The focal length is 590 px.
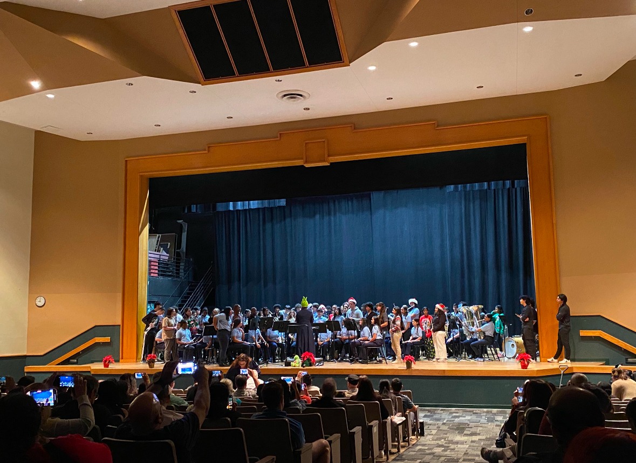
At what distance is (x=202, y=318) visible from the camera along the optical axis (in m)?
13.2

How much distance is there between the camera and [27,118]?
10.9 metres

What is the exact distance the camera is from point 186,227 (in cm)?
1842

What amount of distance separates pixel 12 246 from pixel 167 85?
542 centimetres

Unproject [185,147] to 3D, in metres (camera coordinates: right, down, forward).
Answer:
(-2.74, -1.74, 12.10)

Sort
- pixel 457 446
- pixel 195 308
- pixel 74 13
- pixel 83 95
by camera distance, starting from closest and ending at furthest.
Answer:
pixel 457 446 < pixel 74 13 < pixel 83 95 < pixel 195 308

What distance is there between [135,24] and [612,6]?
6.45 m

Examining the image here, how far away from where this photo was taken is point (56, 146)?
41.4 feet

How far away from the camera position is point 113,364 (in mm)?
11484

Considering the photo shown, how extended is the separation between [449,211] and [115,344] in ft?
30.0

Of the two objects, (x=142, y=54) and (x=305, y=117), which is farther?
(x=305, y=117)

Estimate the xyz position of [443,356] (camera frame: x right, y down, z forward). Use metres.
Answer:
(2.32, 2.32, 10.84)

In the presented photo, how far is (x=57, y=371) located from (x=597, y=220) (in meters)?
10.4

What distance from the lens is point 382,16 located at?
812 centimetres

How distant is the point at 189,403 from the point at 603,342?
7.16m

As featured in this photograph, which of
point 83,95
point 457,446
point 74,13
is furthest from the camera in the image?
point 83,95

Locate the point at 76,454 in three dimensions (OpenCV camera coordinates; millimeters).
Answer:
(-864, 797, 2094)

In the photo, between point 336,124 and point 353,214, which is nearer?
point 336,124

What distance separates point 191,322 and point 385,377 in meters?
5.29

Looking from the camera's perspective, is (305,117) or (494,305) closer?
(305,117)

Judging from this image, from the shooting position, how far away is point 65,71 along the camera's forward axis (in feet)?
28.8

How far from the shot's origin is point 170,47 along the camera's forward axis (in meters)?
8.84

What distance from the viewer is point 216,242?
18250 mm
